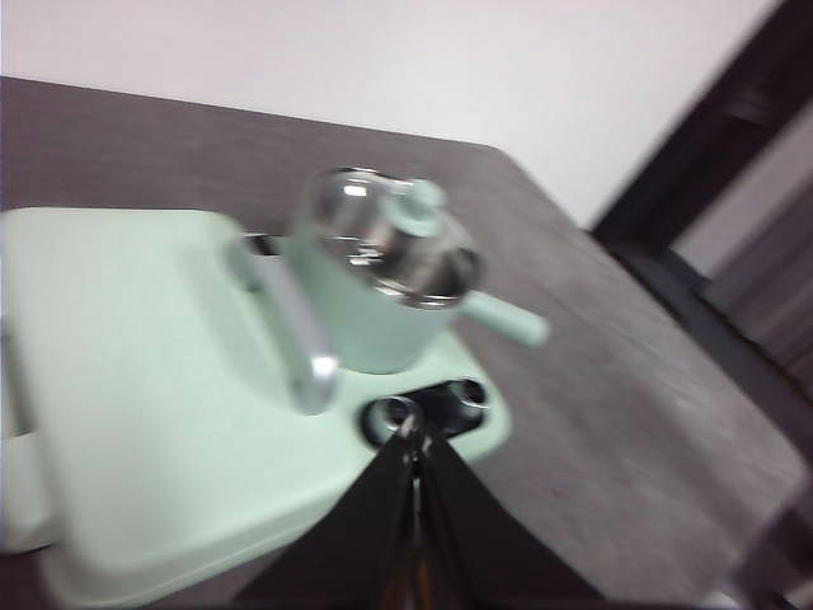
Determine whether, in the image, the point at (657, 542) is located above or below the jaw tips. Below
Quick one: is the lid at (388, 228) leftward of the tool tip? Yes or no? Yes
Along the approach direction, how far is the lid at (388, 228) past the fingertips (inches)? 13.1
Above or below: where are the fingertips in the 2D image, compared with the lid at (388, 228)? Below
